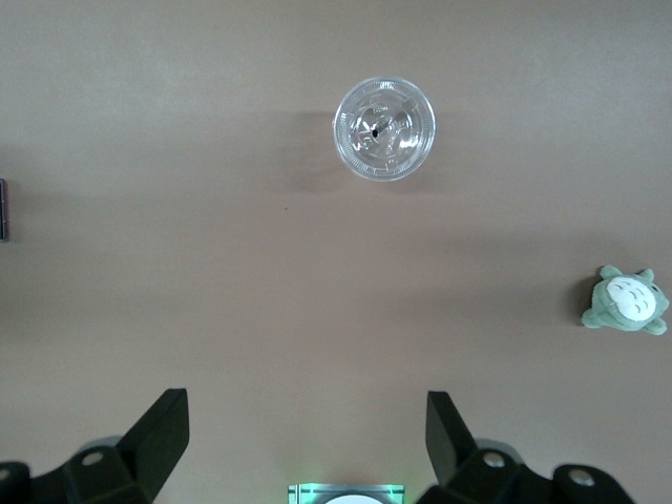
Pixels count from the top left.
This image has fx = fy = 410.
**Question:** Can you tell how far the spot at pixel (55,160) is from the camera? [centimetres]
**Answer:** 53.2 centimetres from the camera.

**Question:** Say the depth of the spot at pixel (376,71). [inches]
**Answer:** 20.2 inches from the camera.

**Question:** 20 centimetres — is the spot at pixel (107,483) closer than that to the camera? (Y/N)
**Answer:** Y.

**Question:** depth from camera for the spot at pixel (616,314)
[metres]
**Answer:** Approximately 0.542 metres.

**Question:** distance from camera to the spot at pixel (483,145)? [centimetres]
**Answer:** 53.7 centimetres from the camera.

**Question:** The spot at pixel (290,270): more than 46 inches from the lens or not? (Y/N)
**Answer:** N.

